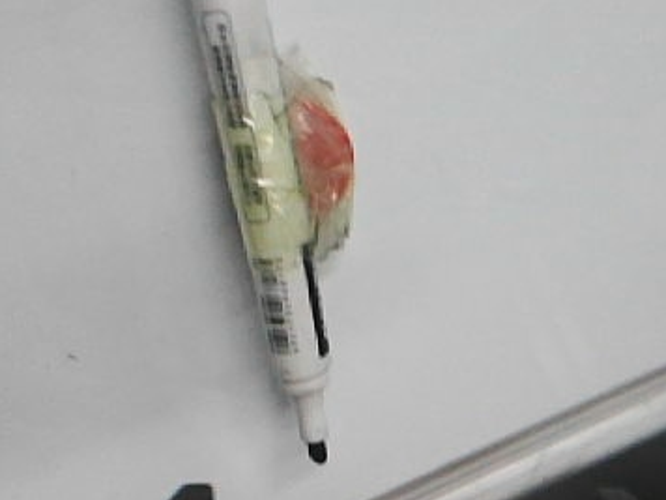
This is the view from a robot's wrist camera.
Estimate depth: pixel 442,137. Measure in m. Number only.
0.230
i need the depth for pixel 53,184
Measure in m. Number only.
0.213
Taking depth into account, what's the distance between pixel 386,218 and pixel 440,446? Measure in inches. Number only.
2.9
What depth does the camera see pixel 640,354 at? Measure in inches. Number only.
10.5
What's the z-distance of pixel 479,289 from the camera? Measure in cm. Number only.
24.7
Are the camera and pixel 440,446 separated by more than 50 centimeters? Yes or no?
No.
